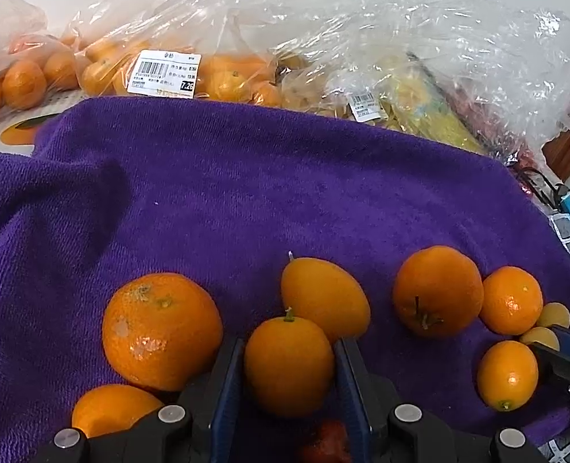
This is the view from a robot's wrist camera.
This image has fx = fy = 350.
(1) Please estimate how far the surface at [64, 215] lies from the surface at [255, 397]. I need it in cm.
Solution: 10.6
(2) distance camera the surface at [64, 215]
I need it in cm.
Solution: 12.7
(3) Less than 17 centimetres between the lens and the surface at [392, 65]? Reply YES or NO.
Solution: NO
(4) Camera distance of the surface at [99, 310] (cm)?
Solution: 12.5
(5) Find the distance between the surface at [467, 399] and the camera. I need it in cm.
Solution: 14.0
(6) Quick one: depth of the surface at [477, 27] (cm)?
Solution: 23.8
